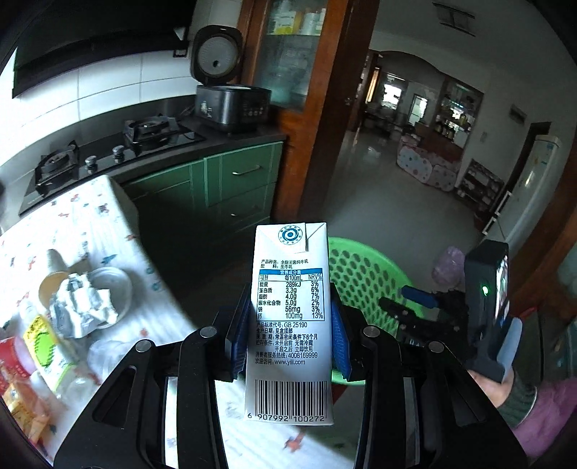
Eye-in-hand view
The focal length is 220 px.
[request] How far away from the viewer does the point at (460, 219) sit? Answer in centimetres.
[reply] 249 cm
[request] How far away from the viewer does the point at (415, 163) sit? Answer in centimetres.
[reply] 315 cm
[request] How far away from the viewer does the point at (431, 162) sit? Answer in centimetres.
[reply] 296 cm
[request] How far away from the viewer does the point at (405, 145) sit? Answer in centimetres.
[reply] 333 cm
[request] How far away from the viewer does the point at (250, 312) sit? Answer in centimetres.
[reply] 10 cm
